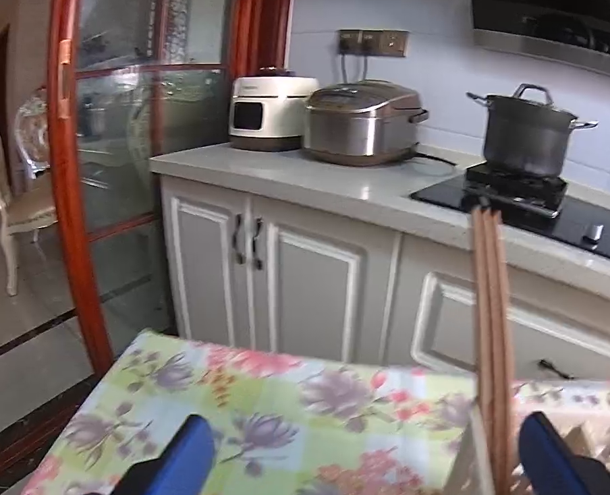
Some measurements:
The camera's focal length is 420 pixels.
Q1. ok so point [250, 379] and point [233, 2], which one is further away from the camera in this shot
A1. point [233, 2]

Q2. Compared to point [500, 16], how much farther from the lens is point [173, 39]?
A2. 0.376 m

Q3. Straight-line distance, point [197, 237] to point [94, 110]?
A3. 0.522 m

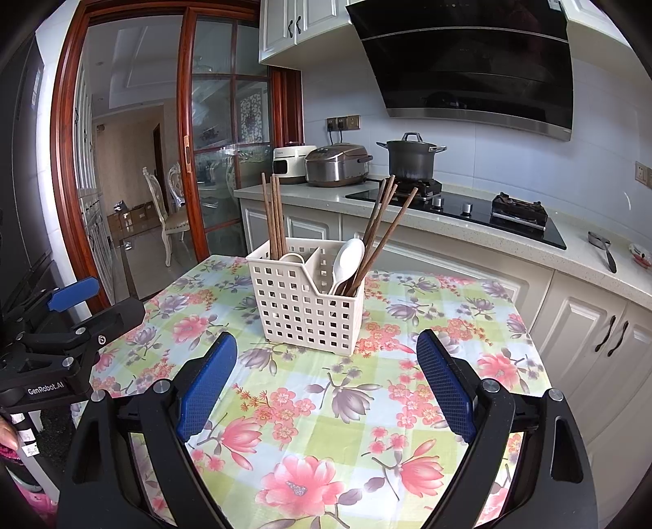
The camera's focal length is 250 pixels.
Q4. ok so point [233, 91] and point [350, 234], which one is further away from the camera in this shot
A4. point [233, 91]

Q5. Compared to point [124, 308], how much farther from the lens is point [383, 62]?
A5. 0.710 m

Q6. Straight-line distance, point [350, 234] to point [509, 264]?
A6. 0.555 m

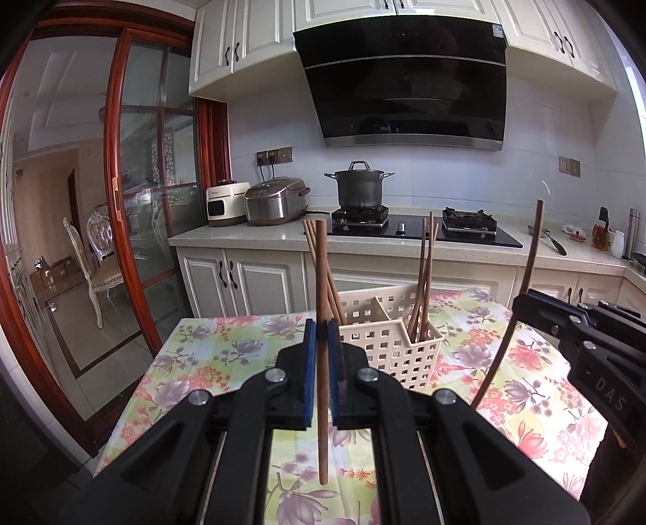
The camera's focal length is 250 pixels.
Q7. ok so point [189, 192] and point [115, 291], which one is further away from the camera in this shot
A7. point [115, 291]

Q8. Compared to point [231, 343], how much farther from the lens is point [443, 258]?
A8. 0.221 m

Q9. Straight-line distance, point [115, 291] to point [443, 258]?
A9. 3.423 m

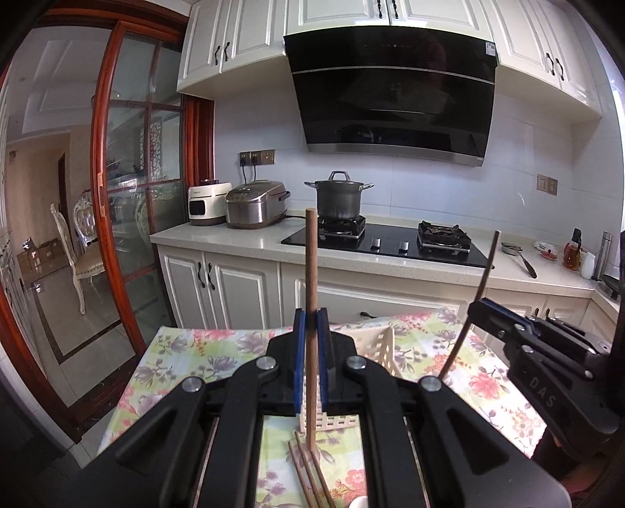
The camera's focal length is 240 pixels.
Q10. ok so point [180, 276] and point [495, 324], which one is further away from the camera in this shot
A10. point [180, 276]

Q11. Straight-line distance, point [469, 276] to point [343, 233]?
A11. 0.518 m

